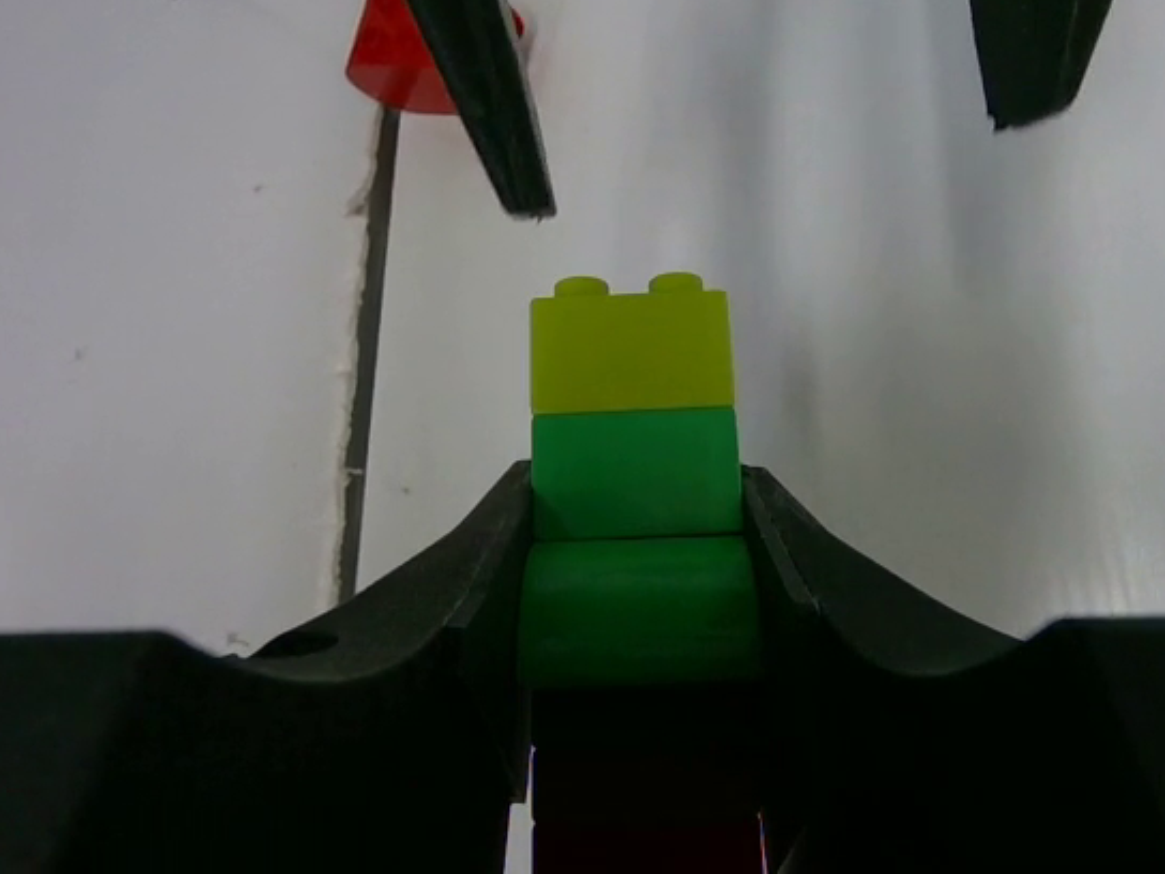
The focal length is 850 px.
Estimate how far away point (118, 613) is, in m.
0.33
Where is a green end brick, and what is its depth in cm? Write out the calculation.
Position in the image: (637, 611)
Edge pixels: (635, 541), (640, 685)
Size in pixels = sqrt((640 - 635)^2 + (685 - 541)^2) = 144 px
Actual size ≈ 2.0 cm
Depth = focal length * actual size / size in pixels = 850 * 2.0 / 144 = 11.8 cm
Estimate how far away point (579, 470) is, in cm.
12.7
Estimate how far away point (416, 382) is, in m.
0.30
